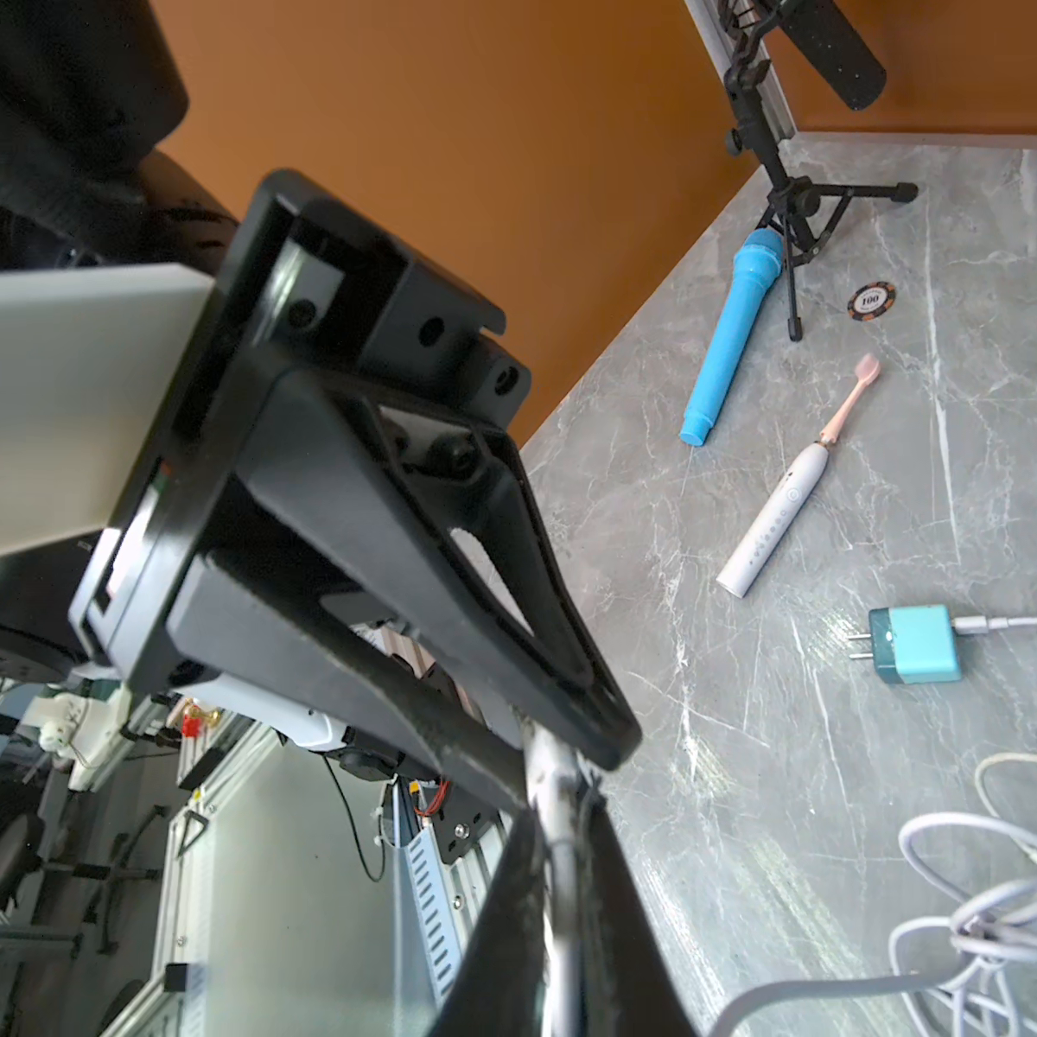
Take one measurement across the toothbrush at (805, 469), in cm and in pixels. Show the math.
Actual size ≈ 21.7 cm
Edges: (728, 590), (877, 360)
Apparent size = √((877 − 728)² + (590 − 360)²) = 274 px
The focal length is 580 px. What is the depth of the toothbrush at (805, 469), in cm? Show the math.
Depth = focal length × actual size ÷ apparent size = 580 × 21.7 ÷ 274 = 45.9 cm
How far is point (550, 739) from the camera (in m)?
0.099
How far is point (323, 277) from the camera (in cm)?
10.6
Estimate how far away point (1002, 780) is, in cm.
32.5
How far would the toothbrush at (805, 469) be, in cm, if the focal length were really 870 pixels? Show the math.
Depth = focal length × actual size ÷ apparent size = 870 × 21.7 ÷ 274 = 68.9 cm
